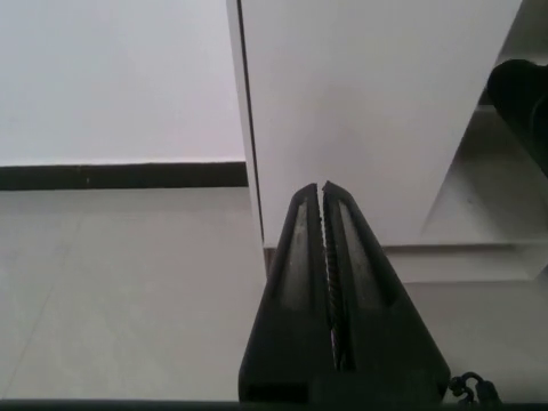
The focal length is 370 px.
[request] Say the depth of the pale tiled floor at (98, 298).
1: 67.6 inches
2: 22.9 inches
3: 39.4 inches
4: 13.3 inches
[reply] 2: 22.9 inches
[request] What's the range from the camera to the surface at (6, 57)?
1: 44.6 inches
2: 21.0 inches
3: 30.6 inches
4: 65.0 inches
[reply] 2: 21.0 inches
[request] Could you work out the distance between the surface at (101, 122) and the pale tiled floor at (98, 298)?
1: 6.1 inches
2: 11.0 inches
[reply] 2: 11.0 inches
[request] How far are the surface at (348, 74) and the surface at (6, 57) from each other?
1: 19.7 inches
2: 66.0 inches
3: 36.1 inches
[reply] 1: 19.7 inches
[request] Distance of the surface at (467, 311) from the lens?
1: 21.9 inches
2: 14.1 inches
[reply] 1: 21.9 inches
[request] Which of the surface at (87, 277) and the surface at (348, 74) is the camera farther from?
1: the surface at (87, 277)
2: the surface at (348, 74)
[reply] 1: the surface at (87, 277)
